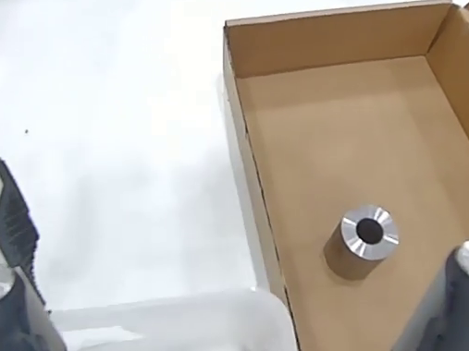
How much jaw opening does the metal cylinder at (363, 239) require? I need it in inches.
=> About 1.4in
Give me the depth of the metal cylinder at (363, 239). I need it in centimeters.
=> About 29.3cm
